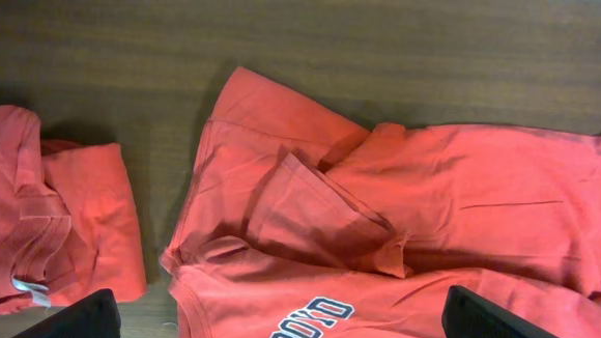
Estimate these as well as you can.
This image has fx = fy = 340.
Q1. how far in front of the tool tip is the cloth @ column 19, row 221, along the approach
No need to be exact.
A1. 22 centimeters

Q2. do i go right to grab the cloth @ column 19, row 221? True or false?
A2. false

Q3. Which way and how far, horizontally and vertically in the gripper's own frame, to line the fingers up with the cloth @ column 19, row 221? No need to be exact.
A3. left: 27 centimeters, down: 11 centimeters

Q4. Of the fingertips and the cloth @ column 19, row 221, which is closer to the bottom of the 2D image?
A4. the fingertips

